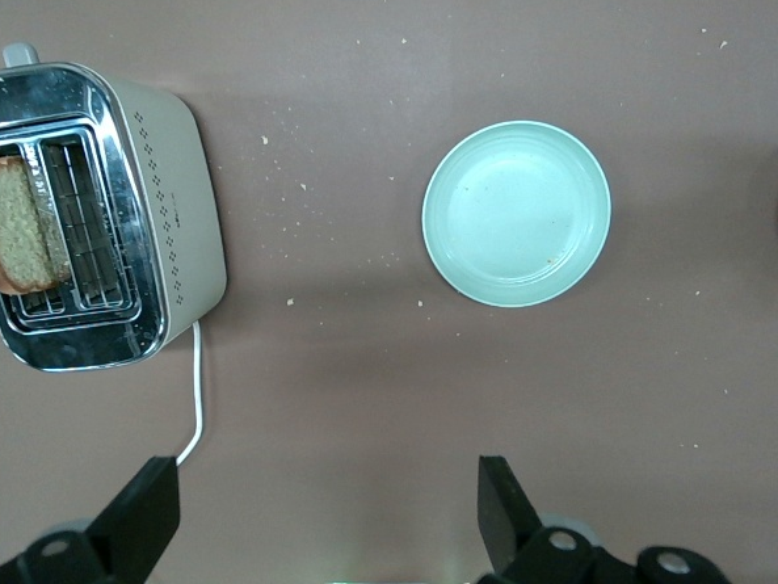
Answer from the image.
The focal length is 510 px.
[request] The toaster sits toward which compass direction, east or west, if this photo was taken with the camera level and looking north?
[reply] West
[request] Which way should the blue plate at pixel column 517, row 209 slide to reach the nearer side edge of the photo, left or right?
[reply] Right
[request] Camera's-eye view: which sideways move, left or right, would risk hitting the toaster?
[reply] Left
